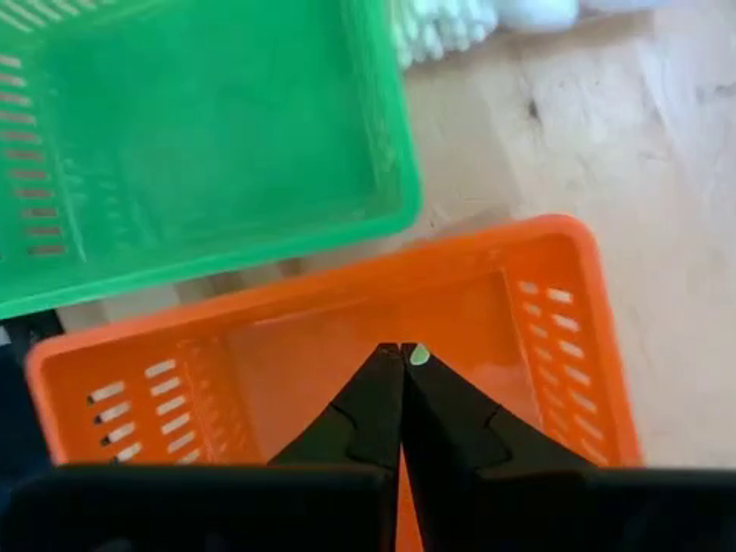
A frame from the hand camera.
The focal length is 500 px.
Need to know how much deeper the point at (672, 192) is than the point at (453, 430). Report lengths in cm.
8.7
Need to know how much deeper the point at (284, 143) is than the point at (318, 440). Report lengths in cm.
11.1
Need to know how much deeper the point at (86, 198) is than the point at (144, 437). Report lengths in cm.
2.6
Depth of the point at (17, 123) from the viewer? Report lengths in cm.
17.8
Give the 3D distance separating the point at (17, 123) and the point at (144, 437). Report lengths in cm.
12.3
